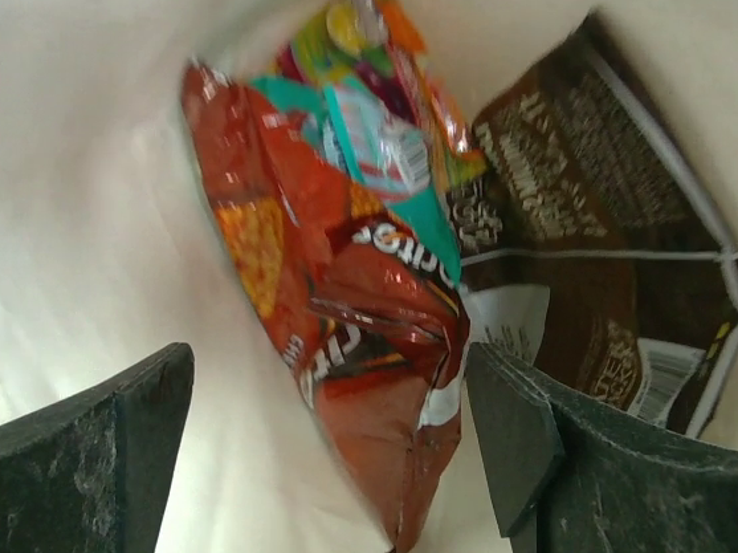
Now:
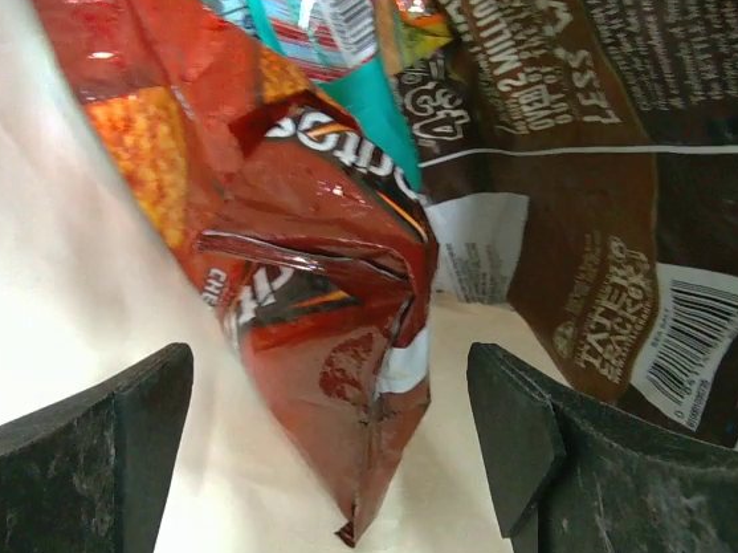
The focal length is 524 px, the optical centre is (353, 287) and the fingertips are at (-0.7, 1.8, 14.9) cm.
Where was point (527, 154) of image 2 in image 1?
[546, 256]
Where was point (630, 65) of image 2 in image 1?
[607, 196]
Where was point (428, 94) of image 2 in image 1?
[471, 206]
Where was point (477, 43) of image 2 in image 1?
[506, 173]
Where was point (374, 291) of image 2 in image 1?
[421, 352]
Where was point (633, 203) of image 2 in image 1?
[620, 293]
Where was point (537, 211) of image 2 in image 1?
[555, 299]
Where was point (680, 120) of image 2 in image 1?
[644, 234]
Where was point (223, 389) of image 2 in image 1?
[297, 434]
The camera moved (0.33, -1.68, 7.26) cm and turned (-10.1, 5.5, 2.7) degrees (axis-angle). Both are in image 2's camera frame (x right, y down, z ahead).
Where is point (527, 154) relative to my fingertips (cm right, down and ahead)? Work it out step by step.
In image 1: (546, 256)
Lens distortion: small
With the camera's turn undone = (546, 256) rotated by (10.1, -5.5, -2.7) degrees = (491, 156)
Parallax in x = 491 - 527 = -36 px
Pixels from centre = 491 - 353 = 138 px
Depth = (focal length * move right - pixels from centre * move ahead) / parallax = (524 * 0.33 - 138 * 7.26) / (-36) = (172.92 - 1001.88) / (-36) = -828.96 / (-36) = 23.0 cm
Right of the camera = (x - centre x) * depth / focal length = (527 - 353) * 23.0 / 524 = 7.6 cm
Down from the camera = (y - centre y) * depth / focal length = (154 - 287) * 23.0 / 524 = -5.8 cm
Offset = (right, down, depth) - fingertips = (7.6, -5.8, 23.0) - (-0.7, 1.8, 14.9) = (8.3, -7.6, 8.1) cm
Between the fingers? no
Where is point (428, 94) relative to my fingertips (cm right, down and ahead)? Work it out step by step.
In image 1: (471, 206)
Lens distortion: small, but the shift is too small to rely on once the turn is undone
Depth ~ 27.7 cm
Right of the camera = (x - centre x) * depth / focal length = (428 - 353) * 27.7 / 524 = 4.0 cm
Down from the camera = (y - centre y) * depth / focal length = (94 - 287) * 27.7 / 524 = -10.2 cm
Offset = (right, down, depth) - fingertips = (4.0, -10.2, 27.7) - (-0.7, 1.8, 14.9) = (4.7, -12.0, 12.8) cm
Between the fingers? no
